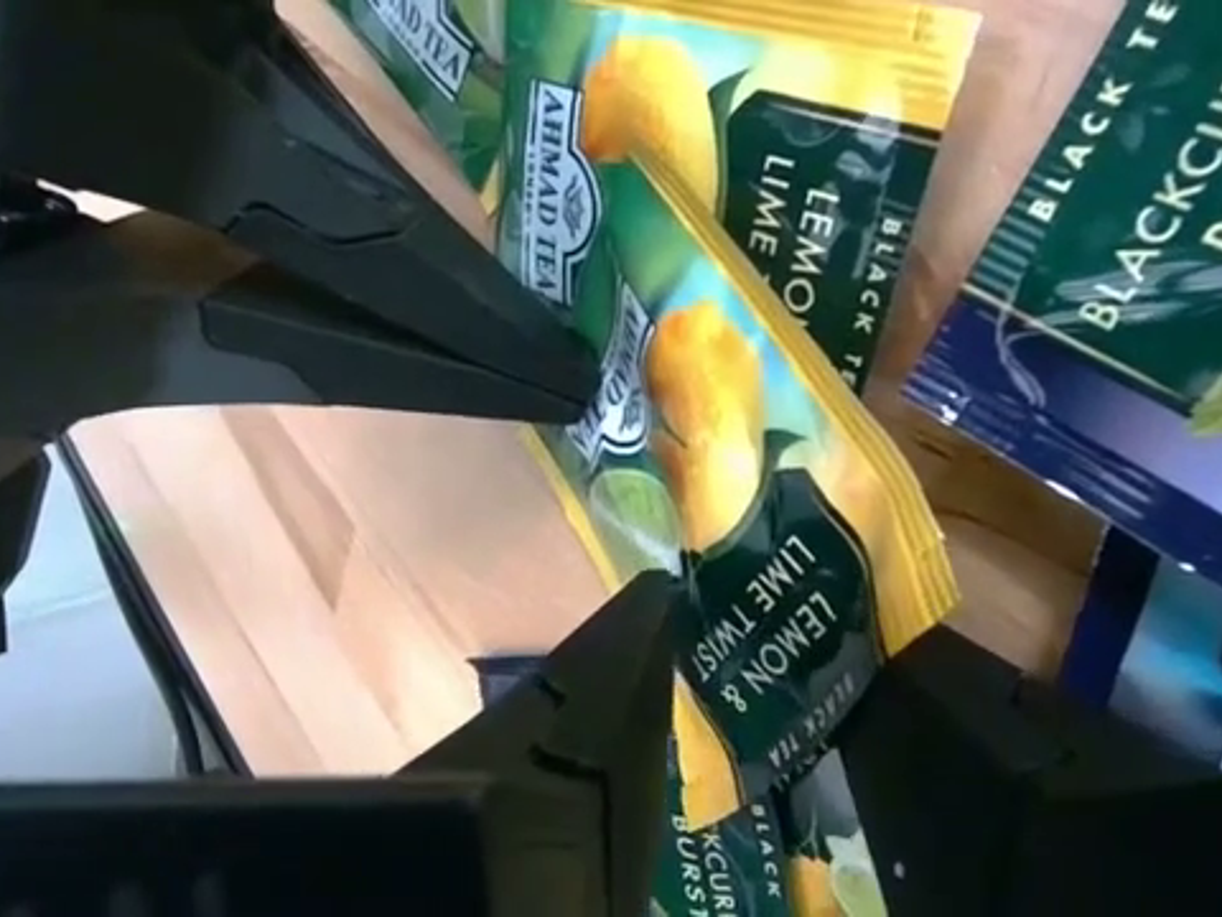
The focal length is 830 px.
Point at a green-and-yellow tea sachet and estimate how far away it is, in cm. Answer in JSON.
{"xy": [731, 467], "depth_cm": 10.4}
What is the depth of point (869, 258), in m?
0.10
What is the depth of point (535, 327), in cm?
11.8
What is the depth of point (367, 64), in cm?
15.4
